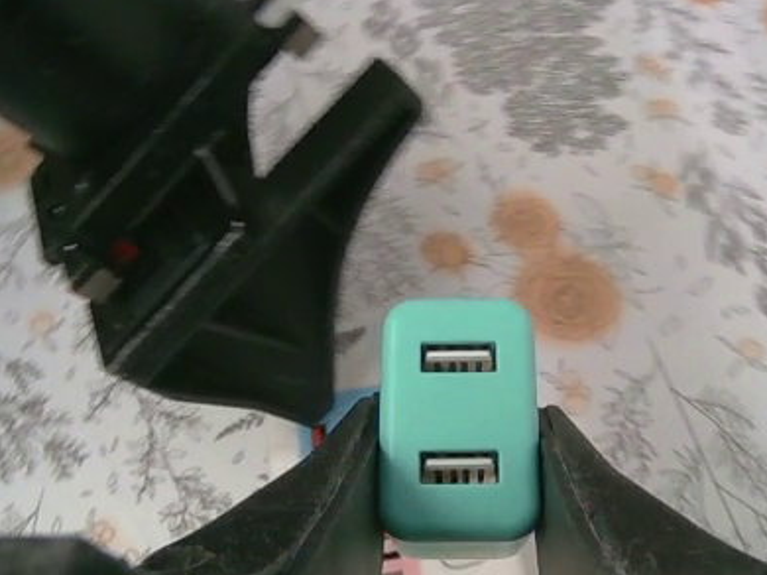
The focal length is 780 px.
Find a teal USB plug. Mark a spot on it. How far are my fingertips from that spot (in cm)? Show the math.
Where the fingertips would meet: pixel (462, 421), depth ≈ 14.9 cm
Teal USB plug: pixel (457, 355), depth ≈ 12.7 cm
Ahead = object depth - fingertip depth = 12.7 - 14.9 = -2.2 cm
Right of the fingertips ≈ -0.1 cm
Down from the fingertips ≈ -1.4 cm
Total distance = sqrt(ahead^2 + right^2 + down^2) = sqrt((-2.2)^2 + (-0.1)^2 + (-1.4)^2) = 2.6 cm
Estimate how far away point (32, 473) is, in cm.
28.6
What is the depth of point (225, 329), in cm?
20.4
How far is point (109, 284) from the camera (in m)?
0.194
